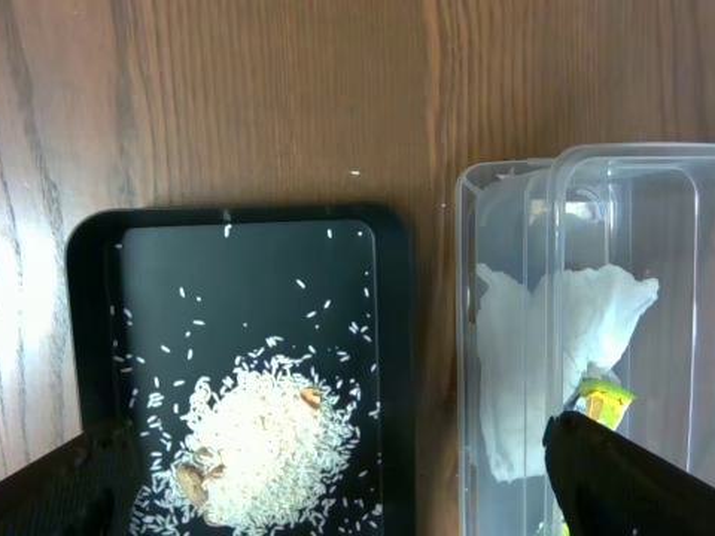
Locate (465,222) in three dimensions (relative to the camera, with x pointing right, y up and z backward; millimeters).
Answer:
(75, 32, -343)

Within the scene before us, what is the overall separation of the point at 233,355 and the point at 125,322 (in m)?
0.068

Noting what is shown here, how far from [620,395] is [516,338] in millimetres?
97

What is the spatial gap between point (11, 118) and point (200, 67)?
0.112m

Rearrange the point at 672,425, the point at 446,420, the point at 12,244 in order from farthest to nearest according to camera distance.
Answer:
the point at 672,425, the point at 446,420, the point at 12,244

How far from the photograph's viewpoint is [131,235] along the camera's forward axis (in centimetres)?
28.7

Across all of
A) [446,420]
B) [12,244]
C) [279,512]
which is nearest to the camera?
[12,244]

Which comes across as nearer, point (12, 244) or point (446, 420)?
point (12, 244)

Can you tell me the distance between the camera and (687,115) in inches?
15.55

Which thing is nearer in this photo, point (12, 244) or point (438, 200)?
point (12, 244)

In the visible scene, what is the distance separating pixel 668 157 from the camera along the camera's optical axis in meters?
0.263

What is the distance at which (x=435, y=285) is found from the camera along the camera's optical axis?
34.6 centimetres

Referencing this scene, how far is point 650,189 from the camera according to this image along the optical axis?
13.38 inches

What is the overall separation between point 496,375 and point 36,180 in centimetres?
31.8

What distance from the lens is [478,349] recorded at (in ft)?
1.132

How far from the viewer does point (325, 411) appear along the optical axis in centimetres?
32.7

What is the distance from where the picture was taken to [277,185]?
12.25 inches

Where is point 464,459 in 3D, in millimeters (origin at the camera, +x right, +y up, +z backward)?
(79, -142, -360)

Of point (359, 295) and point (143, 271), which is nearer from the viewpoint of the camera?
point (143, 271)

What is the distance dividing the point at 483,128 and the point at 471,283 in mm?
111

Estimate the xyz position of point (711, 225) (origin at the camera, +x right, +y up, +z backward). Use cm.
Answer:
(22.1, 2.7, -30.8)

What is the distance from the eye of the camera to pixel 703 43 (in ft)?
1.295
